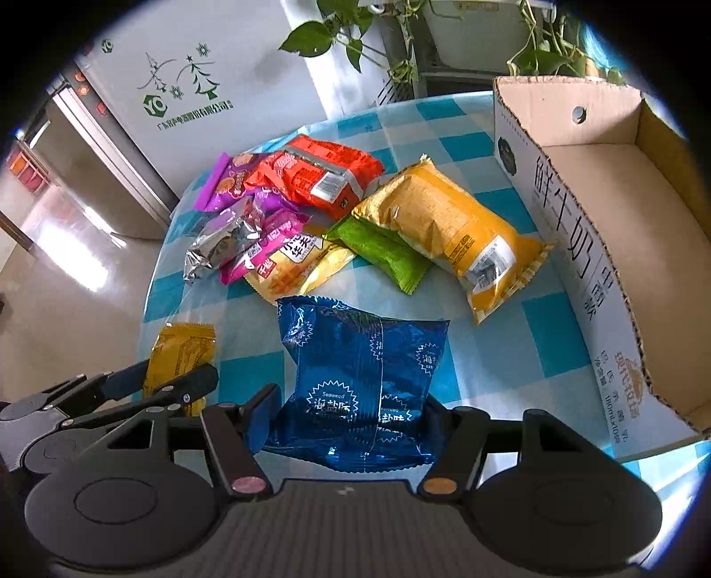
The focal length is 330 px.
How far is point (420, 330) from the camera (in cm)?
12.1
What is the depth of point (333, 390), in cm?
11.5
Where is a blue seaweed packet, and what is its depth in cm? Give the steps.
Pixel: (362, 377)
Endpoints: (348, 472), (363, 310)
Size in pixels = √((363 − 348)² + (472 − 310)²) = 163 px
True size ≈ 6.2 cm
Distance from the camera = focal length × true size ÷ size in pixels = 330 × 6.2 ÷ 163 = 12.6 cm
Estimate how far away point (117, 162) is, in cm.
60.5
